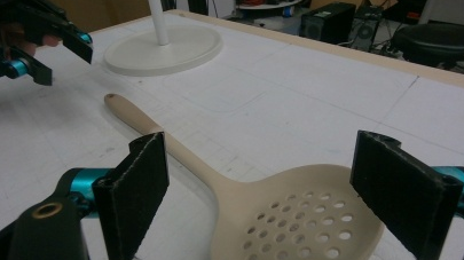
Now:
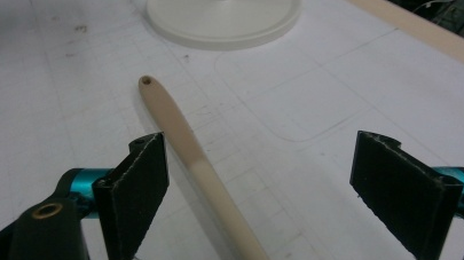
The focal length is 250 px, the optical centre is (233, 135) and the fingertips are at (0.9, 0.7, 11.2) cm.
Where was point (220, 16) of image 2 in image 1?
[163, 54]
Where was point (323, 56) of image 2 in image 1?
[242, 65]
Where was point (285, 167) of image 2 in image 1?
[221, 126]
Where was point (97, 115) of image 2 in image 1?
[72, 126]
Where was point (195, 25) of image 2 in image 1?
[144, 61]
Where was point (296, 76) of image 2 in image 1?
[223, 78]
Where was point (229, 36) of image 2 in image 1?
[171, 63]
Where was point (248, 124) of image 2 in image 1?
[191, 109]
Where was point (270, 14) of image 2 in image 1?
[200, 47]
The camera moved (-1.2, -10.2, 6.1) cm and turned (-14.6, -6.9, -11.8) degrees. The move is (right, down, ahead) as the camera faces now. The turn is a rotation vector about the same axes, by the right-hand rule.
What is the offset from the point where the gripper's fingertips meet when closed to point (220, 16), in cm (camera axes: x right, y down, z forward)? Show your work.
In image 1: (163, 54)
Lens distortion: small
Corrected for the turn = (163, 54) rotated by (14.6, 6.9, 11.8) degrees = (214, -33)
Disparity in y = -33 - 16 = -49 px
Pixels from centre = -33 - 135 = -168 px
Depth = (focal length × move down - pixels from centre × move ahead) / disparity = (250 × (-10.2) - (-168) × 6.1) / (-49) = (-2550 - (-1024.8)) / (-49) = -1525.2 / (-49) = 31.1 cm
Right of the camera = (x - centre x) × depth / focal length = (220 - 233) × 31.1 / 250 = -1.6 cm
Down from the camera = (y - centre y) × depth / focal length = (16 - 135) × 31.1 / 250 = -14.8 cm
From the fingertips = (right, down, depth) - fingertips = (-1.6, -14.8, 31.1) - (0.9, 0.7, 11.2) = (-2.5, -15.5, 19.9) cm
Between the fingers? no
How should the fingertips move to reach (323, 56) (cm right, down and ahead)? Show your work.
In image 1: (242, 65)
Lens distortion: small
Corrected for the turn = (242, 65) rotated by (14.6, 6.9, 11.8) degrees = (298, -5)
Disparity in y = -5 - 56 = -61 px
Pixels from centre = -5 - 135 = -140 px
Depth = (focal length × move down - pixels from centre × move ahead) / disparity = (250 × (-10.2) - (-140) × 6.1) / (-61) = (-2550 - (-854)) / (-61) = -1696 / (-61) = 27.8 cm
Right of the camera = (x - centre x) × depth / focal length = (323 - 233) × 27.8 / 250 = 10.0 cm
Down from the camera = (y - centre y) × depth / focal length = (56 - 135) × 27.8 / 250 = -8.8 cm
From the fingertips = (right, down, depth) - fingertips = (10.0, -8.8, 27.8) - (0.9, 0.7, 11.2) = (9.1, -9.5, 16.6) cm
Between the fingers? no
